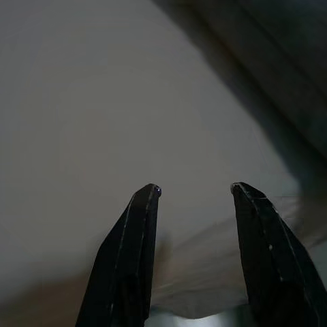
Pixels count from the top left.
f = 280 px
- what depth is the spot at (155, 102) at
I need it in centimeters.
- The depth is 26.4 cm.
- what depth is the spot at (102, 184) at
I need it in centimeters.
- The depth is 21.3 cm.
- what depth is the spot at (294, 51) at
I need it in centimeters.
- The depth is 20.3 cm.
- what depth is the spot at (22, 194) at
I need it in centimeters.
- The depth is 20.3 cm.
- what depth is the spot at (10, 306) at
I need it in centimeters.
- The depth is 17.2 cm.
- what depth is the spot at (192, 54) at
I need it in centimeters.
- The depth is 31.3 cm.
